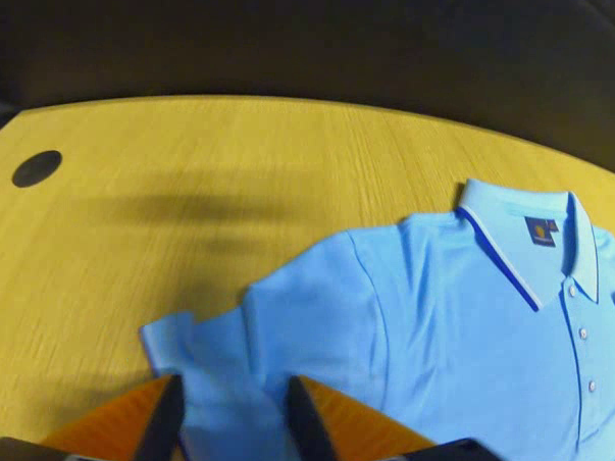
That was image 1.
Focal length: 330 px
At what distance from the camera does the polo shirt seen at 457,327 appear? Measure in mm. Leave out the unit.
163
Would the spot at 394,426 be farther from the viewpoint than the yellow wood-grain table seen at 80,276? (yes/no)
no
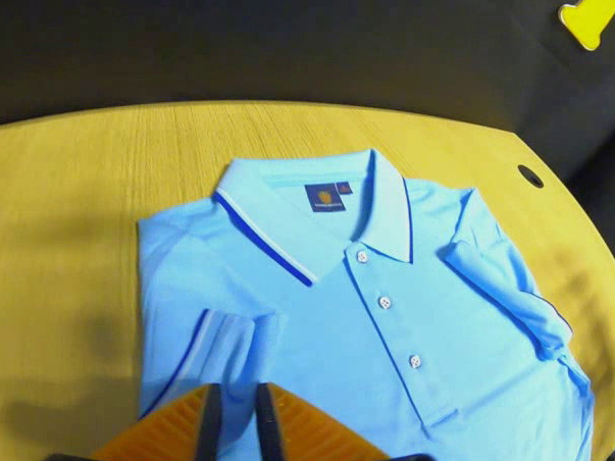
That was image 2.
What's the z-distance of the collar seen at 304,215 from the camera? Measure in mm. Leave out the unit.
231
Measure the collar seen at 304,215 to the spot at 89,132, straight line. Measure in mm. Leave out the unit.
212
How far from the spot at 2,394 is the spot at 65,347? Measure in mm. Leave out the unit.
56
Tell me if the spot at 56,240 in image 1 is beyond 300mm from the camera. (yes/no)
no
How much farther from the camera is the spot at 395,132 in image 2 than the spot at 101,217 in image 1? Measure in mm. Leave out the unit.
184
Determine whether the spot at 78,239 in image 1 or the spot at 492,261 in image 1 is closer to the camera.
spot at 78,239 in image 1
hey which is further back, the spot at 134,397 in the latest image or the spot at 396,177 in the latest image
spot at 396,177 in the latest image
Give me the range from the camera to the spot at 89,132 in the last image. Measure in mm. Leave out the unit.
234
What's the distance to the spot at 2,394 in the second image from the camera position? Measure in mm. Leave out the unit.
95
